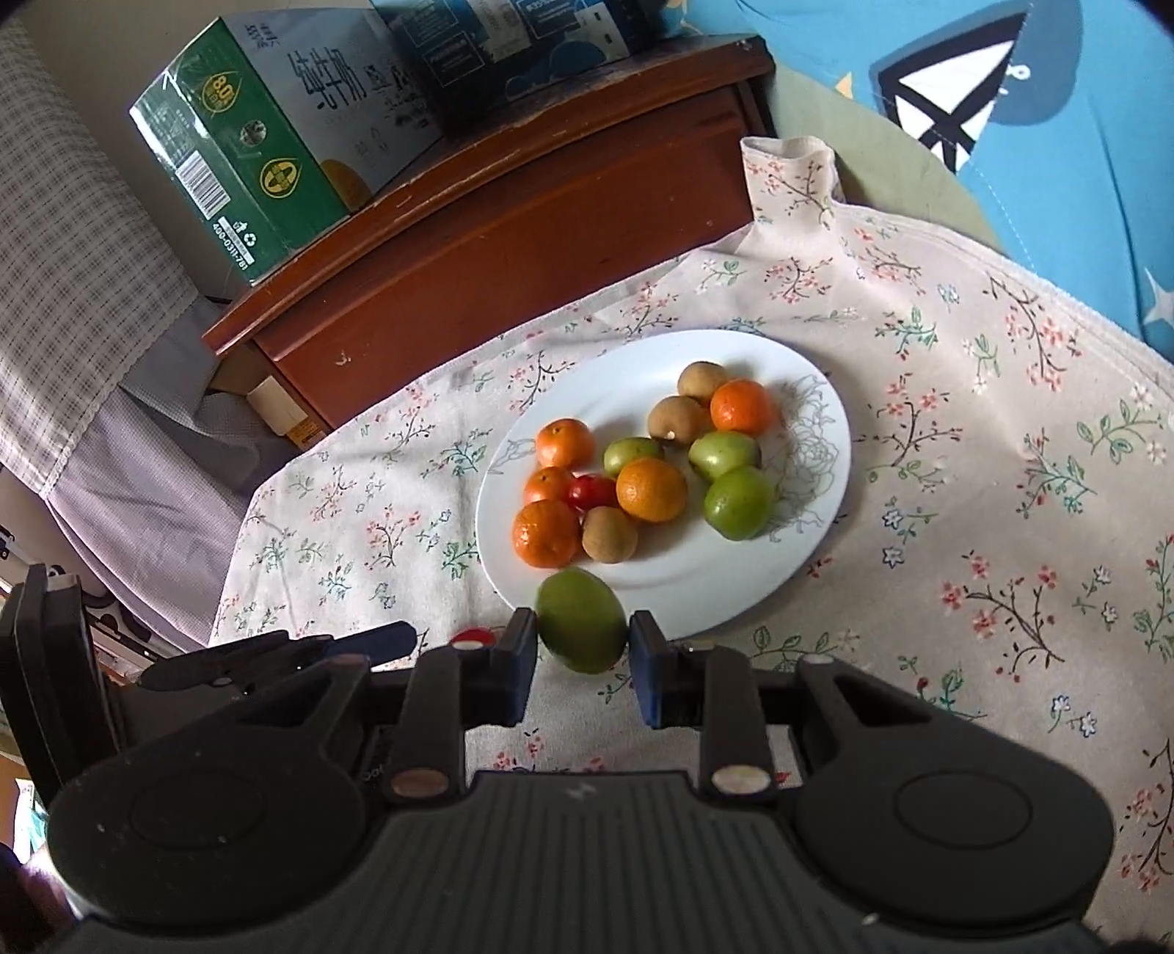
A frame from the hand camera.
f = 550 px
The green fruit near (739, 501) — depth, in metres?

Around 0.221 metres.

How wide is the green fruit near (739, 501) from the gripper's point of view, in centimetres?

It measures about 2.8 centimetres.

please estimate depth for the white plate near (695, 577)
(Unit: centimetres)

It's 23.2 centimetres away.

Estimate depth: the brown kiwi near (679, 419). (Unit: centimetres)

Depth: 27.4 centimetres.

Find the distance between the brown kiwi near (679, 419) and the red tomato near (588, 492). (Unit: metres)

Around 0.060 metres.

